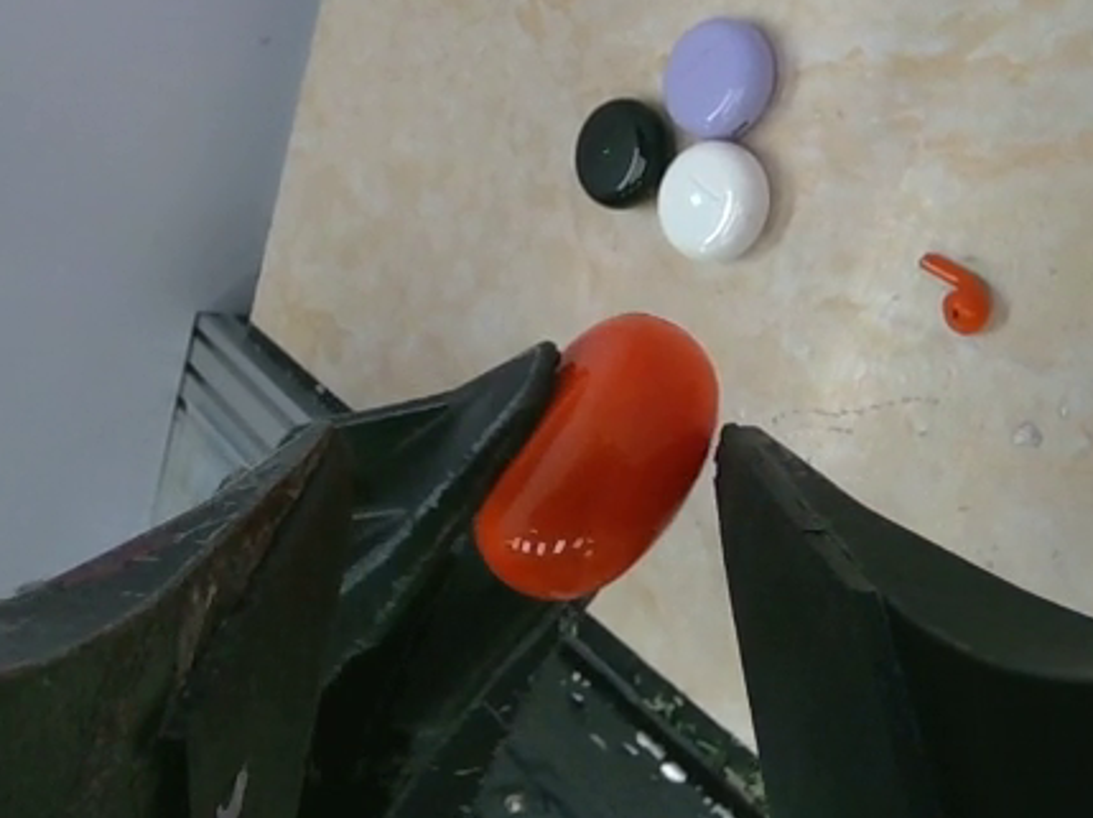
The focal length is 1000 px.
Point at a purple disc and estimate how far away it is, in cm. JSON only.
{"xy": [722, 64], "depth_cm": 39.4}
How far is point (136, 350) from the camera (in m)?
0.737
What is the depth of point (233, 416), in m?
0.707
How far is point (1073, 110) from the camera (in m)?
0.319
